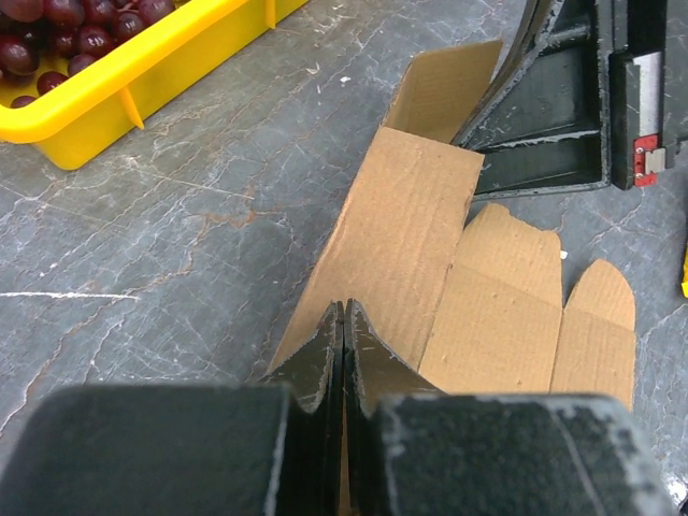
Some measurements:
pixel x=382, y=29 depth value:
13.5 inches
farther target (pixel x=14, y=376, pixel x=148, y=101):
Pixel x=148, y=101
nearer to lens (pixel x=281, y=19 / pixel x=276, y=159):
Pixel x=276, y=159
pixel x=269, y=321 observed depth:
9.5 inches
